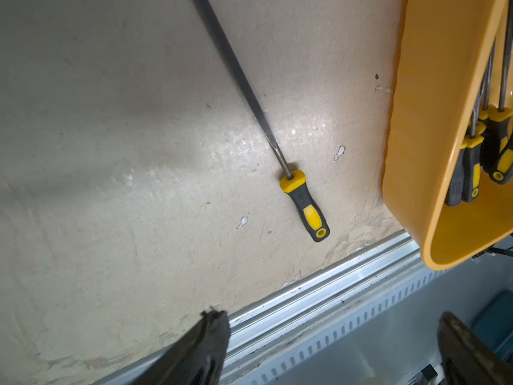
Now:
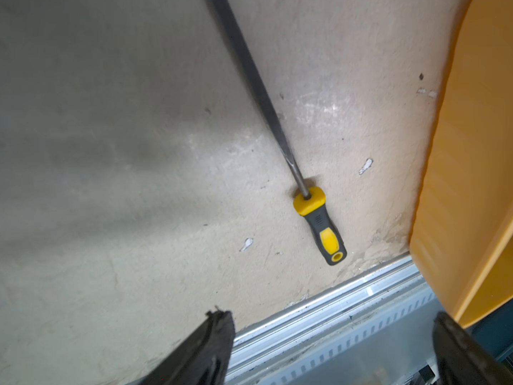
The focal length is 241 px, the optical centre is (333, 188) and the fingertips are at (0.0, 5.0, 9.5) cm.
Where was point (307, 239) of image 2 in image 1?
[294, 219]
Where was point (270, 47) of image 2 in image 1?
[253, 58]
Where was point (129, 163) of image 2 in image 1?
[149, 148]
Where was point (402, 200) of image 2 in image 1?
[376, 183]
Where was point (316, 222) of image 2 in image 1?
[300, 199]
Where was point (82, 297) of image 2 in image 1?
[108, 266]
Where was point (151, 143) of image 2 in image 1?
[166, 133]
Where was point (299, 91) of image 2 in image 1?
[278, 90]
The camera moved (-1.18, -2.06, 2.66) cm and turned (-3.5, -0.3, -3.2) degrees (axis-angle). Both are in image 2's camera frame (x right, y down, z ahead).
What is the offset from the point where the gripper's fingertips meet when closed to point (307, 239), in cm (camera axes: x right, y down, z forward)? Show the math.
Match in image 1: (294, 219)
Lens distortion: small
Corrected for the turn = (294, 219) rotated by (3.5, 0.3, 3.2) degrees = (294, 202)
Disparity in y = 202 - 239 = -37 px
Pixels from centre = 202 - 188 = 14 px
Depth = (focal length × move down - pixels from centre × move ahead) / disparity = (241 × (-2.06) - 14 × 2.66) / (-37) = (-496.46 - 37.24) / (-37) = -533.7 / (-37) = 14.4 cm
Right of the camera ≈ -1.6 cm
Down from the camera ≈ 2.9 cm
Offset = (right, down, depth) - fingertips = (-1.6, 2.9, 14.4) - (0.0, 5.0, 9.5) = (-1.6, -2.1, 4.9) cm
Between the fingers? no
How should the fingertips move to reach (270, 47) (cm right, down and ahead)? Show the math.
Match in image 1: (253, 58)
Lens distortion: small, but non-square pixels can throw off triangulation
Depth by eye ≈ 8.5 cm
Right of the camera ≈ -2.2 cm
Down from the camera ≈ -4.7 cm
Offset = (right, down, depth) - fingertips = (-2.2, -4.7, 8.5) - (0.0, 5.0, 9.5) = (-2.2, -9.7, -1.0) cm
Between the fingers? no
